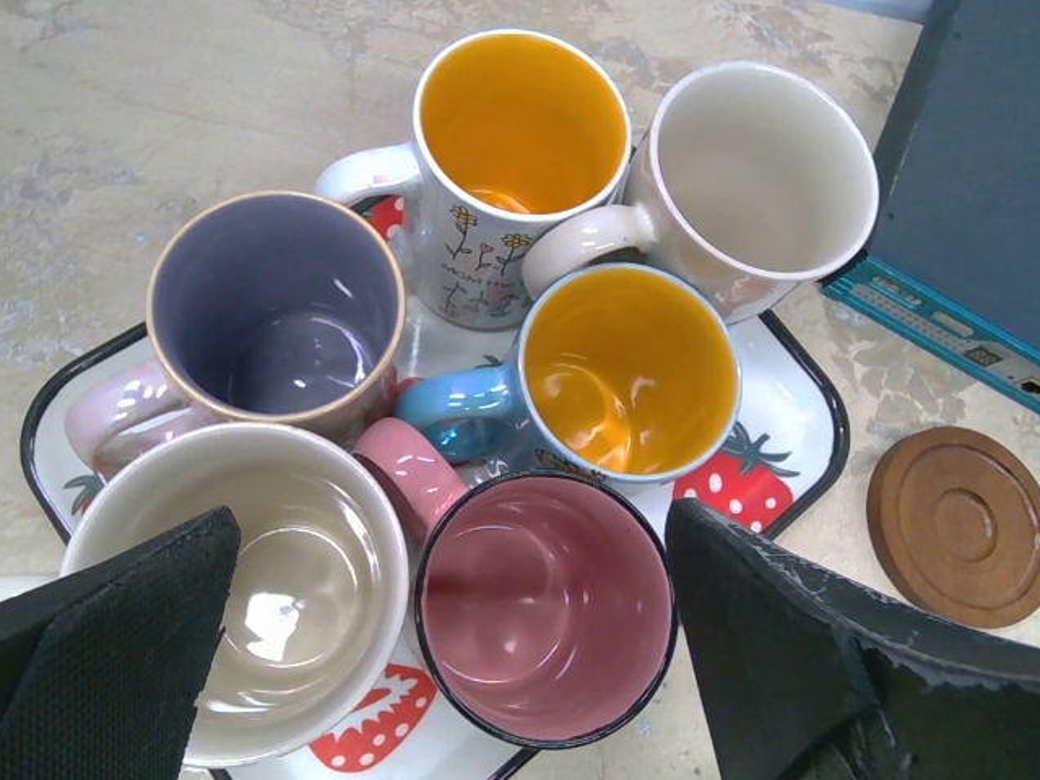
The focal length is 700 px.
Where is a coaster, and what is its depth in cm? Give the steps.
Pixel: (962, 528)
Endpoints: (915, 434), (1009, 623)
Size in pixels = √((1009 − 915)² + (623 − 434)²) = 211 px
Actual size ≈ 10.9 cm
Distance from the camera = focal length × actual size ÷ size in pixels = 700 × 10.9 ÷ 211 = 36.2 cm
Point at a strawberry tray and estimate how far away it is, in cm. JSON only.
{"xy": [403, 738], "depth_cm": 31.1}
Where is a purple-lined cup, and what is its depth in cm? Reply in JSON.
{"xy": [273, 288], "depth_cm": 30.4}
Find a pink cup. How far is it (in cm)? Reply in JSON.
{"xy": [546, 624], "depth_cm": 31.6}
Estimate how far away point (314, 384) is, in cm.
34.2
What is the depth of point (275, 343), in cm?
33.5
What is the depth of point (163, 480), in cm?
21.4
